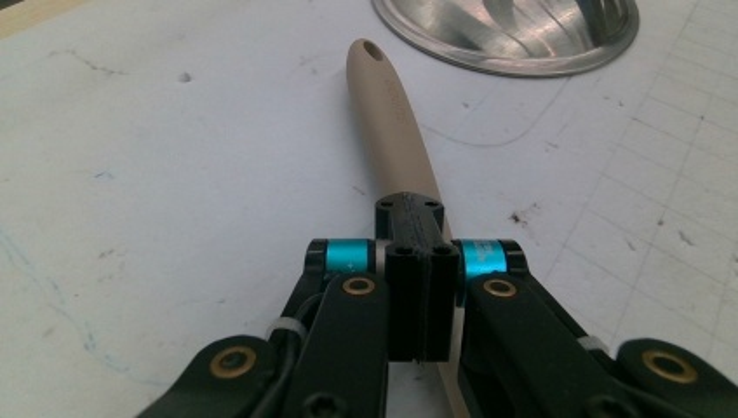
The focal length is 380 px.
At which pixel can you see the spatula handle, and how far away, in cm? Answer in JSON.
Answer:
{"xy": [392, 112], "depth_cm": 13.1}

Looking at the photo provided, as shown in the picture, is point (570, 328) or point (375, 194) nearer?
point (570, 328)

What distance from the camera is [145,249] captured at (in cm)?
12.5

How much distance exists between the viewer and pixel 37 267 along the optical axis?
12.1 cm

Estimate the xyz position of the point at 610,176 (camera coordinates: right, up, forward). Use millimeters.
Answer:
(93, 12, 146)

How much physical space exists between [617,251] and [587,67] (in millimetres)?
99

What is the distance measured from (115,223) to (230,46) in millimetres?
104

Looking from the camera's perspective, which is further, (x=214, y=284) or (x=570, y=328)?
(x=214, y=284)

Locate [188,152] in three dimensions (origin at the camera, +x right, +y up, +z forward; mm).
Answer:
(-71, 22, 148)

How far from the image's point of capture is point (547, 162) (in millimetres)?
149

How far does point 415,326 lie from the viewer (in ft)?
0.249

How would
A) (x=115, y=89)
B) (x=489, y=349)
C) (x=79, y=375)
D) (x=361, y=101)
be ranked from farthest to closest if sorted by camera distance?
1. (x=115, y=89)
2. (x=361, y=101)
3. (x=79, y=375)
4. (x=489, y=349)

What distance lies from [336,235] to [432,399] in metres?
0.059

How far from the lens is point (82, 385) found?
4.04 inches

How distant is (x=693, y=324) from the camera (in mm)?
115

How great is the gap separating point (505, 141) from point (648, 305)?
0.076m

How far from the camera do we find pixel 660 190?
14.2cm

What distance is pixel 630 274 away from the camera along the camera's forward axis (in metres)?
0.123
